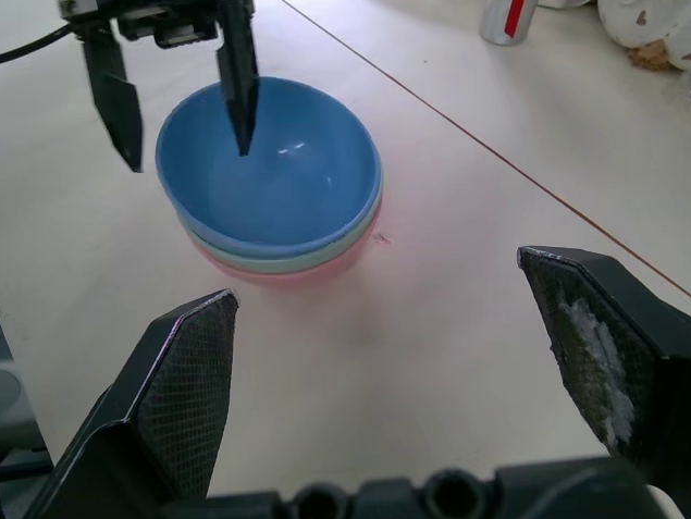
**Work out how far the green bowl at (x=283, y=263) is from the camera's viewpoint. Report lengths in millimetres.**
225 millimetres

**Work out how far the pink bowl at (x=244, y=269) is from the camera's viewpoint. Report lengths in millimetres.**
230 millimetres

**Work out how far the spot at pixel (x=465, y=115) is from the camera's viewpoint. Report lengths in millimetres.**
403 millimetres

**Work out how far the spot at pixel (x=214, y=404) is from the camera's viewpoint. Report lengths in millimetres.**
82 millimetres

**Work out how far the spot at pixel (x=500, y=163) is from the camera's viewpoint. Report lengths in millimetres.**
372 millimetres

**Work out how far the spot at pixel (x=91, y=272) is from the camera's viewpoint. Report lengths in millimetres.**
288 millimetres

